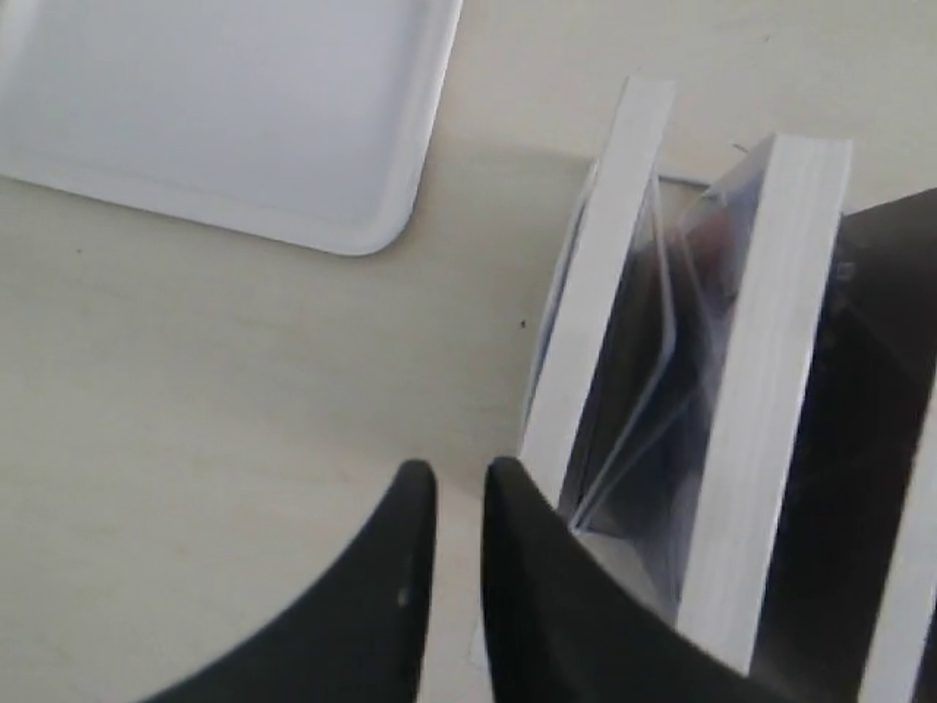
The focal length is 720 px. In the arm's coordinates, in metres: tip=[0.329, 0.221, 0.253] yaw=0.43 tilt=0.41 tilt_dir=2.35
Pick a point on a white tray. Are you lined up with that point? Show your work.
White tray: at (274, 120)
Where the gripper would land: (529, 398)
Offset right in the picture ~ -0.143 m
Offset up in the picture ~ 0.149 m
Picture right, in the arm's axes = (cos(yaw), sin(yaw)) = (cos(0.43), sin(0.43)) = (0.909, 0.417)
Picture up, in the arm's axes = (-sin(yaw), cos(yaw)) = (-0.417, 0.909)
Move = offset right * picture right + offset up * picture up = -0.143 * (0.909, 0.417) + 0.149 * (-0.417, 0.909) = (-0.192, 0.076) m
Goal = tip + move = (0.329, 0.221) + (-0.192, 0.076) = (0.137, 0.297) m
Distance to move = sqrt((-0.192)**2 + 0.076**2) = 0.206 m
Lined up (within 0.02 m)? 0.206 >= 0.02, so no
